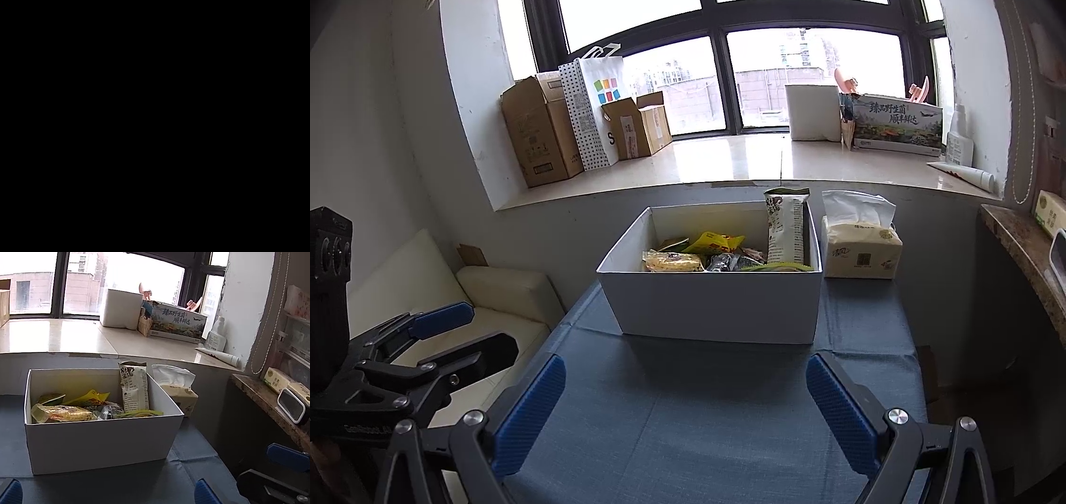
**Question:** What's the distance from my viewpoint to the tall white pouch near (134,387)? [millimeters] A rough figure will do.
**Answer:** 492 mm

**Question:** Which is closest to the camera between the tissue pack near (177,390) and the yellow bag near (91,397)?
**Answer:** the yellow bag

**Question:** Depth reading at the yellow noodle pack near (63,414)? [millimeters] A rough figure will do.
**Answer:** 344 mm

